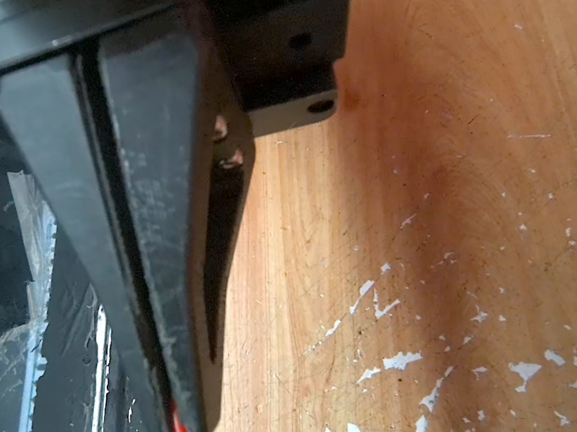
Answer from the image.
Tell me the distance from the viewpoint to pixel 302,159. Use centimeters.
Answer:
30.7 cm, roughly.
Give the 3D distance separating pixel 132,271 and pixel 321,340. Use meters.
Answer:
The distance is about 0.201 m.
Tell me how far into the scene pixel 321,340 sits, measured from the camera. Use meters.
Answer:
The camera is 0.269 m from pixel 321,340.
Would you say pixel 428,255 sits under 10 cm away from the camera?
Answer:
No
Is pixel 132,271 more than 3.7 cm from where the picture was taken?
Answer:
Yes
